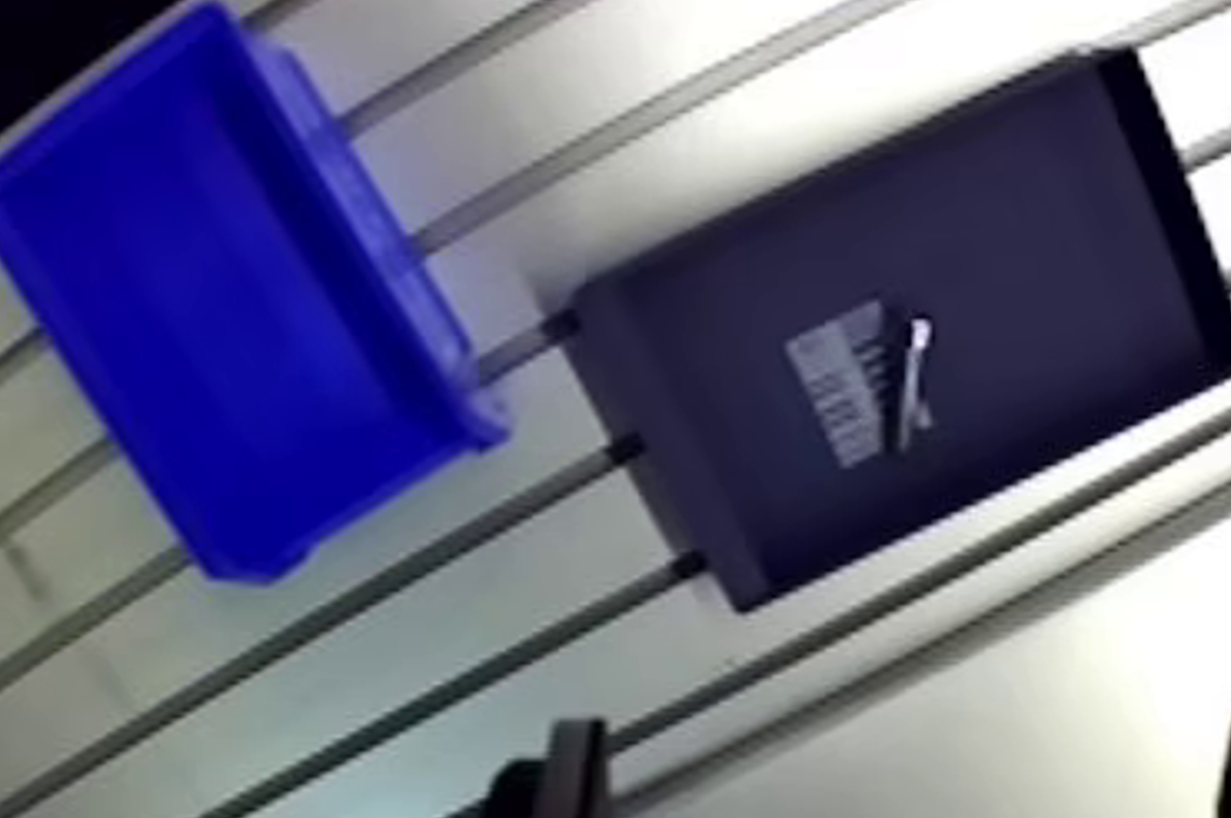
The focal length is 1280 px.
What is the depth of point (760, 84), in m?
0.410
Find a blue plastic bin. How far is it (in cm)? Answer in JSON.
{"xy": [227, 294], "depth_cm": 42.1}
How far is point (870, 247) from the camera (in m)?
0.427
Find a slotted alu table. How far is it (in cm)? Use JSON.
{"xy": [1229, 630], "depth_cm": 48.5}
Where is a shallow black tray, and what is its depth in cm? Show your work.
Location: (1096, 244)
Edge pixels: (832, 166), (988, 493)
Size in the image = √((988 − 832)² + (493 − 166)²) = 362 px
Actual size ≈ 12.9 cm
Depth = focal length × actual size / size in the image = 1280 × 12.9 / 362 = 45.6 cm
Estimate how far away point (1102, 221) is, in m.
0.428
